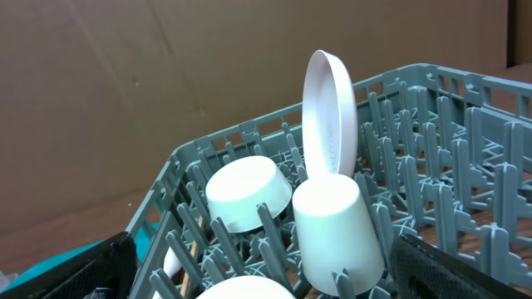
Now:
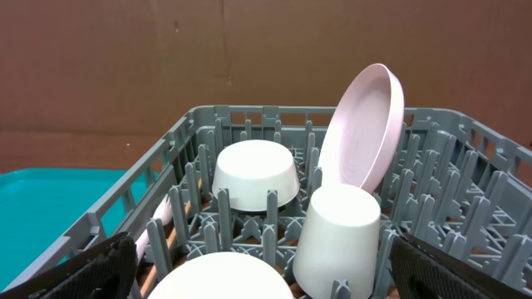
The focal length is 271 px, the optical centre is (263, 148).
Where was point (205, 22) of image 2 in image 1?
[159, 67]
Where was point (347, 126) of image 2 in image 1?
[318, 115]
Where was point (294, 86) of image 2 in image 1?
[263, 95]
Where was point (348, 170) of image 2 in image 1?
[331, 157]
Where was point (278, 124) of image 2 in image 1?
[257, 136]
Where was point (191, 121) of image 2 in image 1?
[177, 163]
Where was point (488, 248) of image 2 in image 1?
[489, 184]
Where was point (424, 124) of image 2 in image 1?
[394, 87]
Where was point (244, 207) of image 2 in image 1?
[244, 227]
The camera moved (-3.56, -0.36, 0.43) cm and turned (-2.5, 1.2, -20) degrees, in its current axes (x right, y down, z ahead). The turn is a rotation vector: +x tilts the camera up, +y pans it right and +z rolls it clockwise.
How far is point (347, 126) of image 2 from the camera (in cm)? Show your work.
In image 1: (318, 115)
Lens distortion: small
With the camera's turn undone = (318, 115) rotated by (2.5, -1.2, 20) degrees = (322, 123)
Shift in x = 322 - 347 = -25 px
Pixels from centre = 322 - 263 = 59 px
Depth = (focal length · move right - pixels from centre · move ahead) / shift = (271 · (-3.56) - 59 · 0.43) / (-25) = (-964.76 - 25.37) / (-25) = -990.13 / (-25) = 39.6 cm
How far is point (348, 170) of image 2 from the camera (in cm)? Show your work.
In image 1: (331, 157)
Lens distortion: small
With the camera's turn undone = (331, 157) rotated by (2.5, -1.2, 20) degrees = (320, 167)
Shift in x = 320 - 348 = -28 px
Pixels from centre = 320 - 263 = 57 px
Depth = (focal length · move right - pixels from centre · move ahead) / shift = (271 · (-3.56) - 57 · 0.43) / (-28) = (-964.76 - 24.51) / (-28) = -989.27 / (-28) = 35.3 cm
